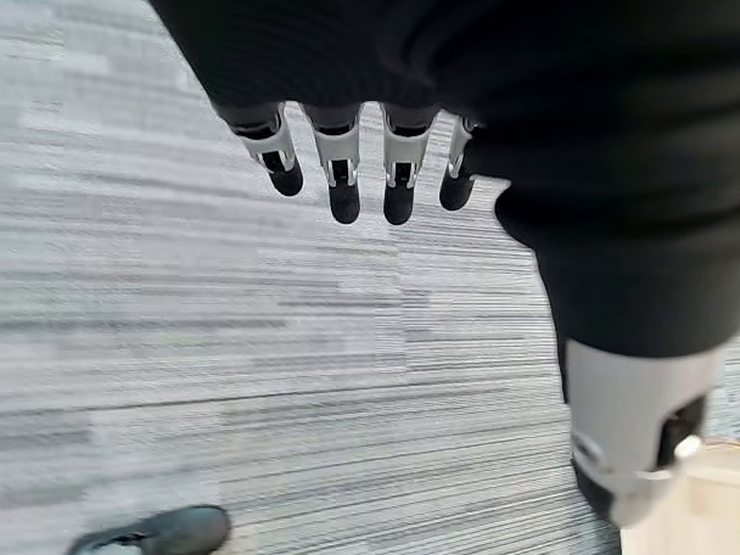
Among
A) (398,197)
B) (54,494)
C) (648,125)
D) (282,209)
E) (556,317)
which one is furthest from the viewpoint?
(282,209)

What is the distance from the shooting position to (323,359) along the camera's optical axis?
1.795 feet

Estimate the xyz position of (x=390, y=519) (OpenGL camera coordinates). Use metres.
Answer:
(0.028, -0.340, -0.511)

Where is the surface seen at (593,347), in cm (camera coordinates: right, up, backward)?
(3.6, -1.1, -6.0)

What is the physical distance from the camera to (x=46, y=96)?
53.1cm

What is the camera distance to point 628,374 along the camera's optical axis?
0.06 meters

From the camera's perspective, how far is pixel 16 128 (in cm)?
50.7

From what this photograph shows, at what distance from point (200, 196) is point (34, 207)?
0.628 ft

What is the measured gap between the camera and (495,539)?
1.803ft

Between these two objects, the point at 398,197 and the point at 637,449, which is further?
the point at 398,197

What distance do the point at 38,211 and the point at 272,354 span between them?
340 mm

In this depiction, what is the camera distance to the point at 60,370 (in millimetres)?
455

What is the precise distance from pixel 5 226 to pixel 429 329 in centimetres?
58.0

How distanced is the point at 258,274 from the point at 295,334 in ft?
0.33

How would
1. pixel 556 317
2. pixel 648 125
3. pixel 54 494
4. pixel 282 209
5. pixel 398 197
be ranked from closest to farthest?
pixel 648 125 < pixel 556 317 < pixel 398 197 < pixel 54 494 < pixel 282 209

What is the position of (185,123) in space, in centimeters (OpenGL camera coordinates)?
(-27.3, 22.8, -58.3)

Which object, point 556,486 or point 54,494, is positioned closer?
point 54,494

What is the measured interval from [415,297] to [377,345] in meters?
0.11

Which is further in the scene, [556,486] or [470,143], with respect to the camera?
[556,486]

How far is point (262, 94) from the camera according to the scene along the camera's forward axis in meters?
0.08

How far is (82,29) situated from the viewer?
577 millimetres

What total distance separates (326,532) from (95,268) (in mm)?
454

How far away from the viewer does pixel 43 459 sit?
429mm
